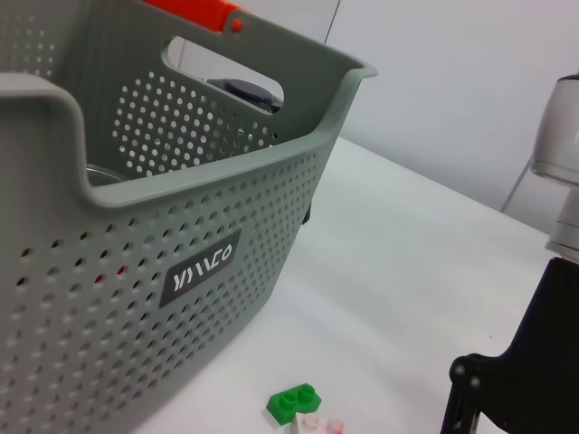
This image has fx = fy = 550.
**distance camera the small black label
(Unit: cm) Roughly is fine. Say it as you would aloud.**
Twenty-five centimetres.

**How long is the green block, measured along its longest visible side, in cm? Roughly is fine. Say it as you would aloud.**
Three centimetres.

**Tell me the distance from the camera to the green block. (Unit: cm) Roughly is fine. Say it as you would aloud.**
Thirty-three centimetres.

